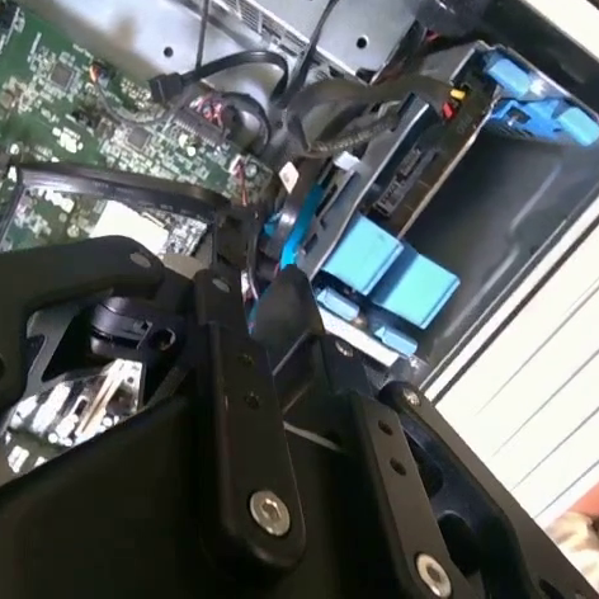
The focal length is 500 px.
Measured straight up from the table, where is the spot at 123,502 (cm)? 28.7
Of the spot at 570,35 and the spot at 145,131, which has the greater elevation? spot at 570,35
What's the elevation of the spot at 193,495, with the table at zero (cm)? 28.2
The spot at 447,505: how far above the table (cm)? 26.4
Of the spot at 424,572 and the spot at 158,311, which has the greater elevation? spot at 424,572
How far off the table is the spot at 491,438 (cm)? 0.0
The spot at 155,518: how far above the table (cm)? 28.8
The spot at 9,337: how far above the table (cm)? 27.1
